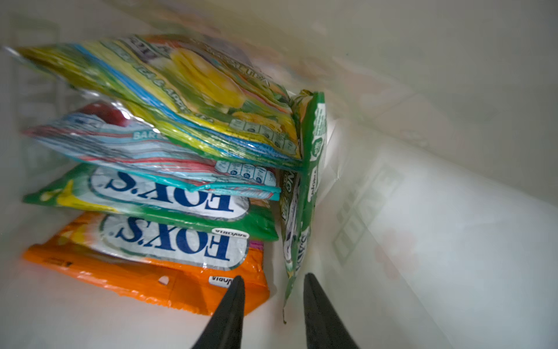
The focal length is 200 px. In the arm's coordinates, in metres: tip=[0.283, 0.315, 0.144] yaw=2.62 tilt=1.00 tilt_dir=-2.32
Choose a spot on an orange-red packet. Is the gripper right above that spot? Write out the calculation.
Orange-red packet: pixel (121, 253)
Where the gripper would land: (247, 285)
Gap right in the image ~ -0.080 m
Gap up in the image ~ 0.016 m
Image right, in the arm's axes = (cos(yaw), sin(yaw)) = (cos(2.62), sin(2.62)) = (-0.867, 0.498)
Image up, in the arm's axes = (-sin(yaw), cos(yaw)) = (-0.498, -0.867)
Move = gap right * image right + gap up * image up = -0.080 * (-0.867, 0.498) + 0.016 * (-0.498, -0.867) = (0.061, -0.054) m
New position = tip + move = (0.283, 0.315) + (0.061, -0.054) = (0.344, 0.261) m
Length of the move = sqrt(0.061**2 + (-0.054)**2) = 0.081 m
Lined up (within 0.02 m)? 0.081 >= 0.02, so no
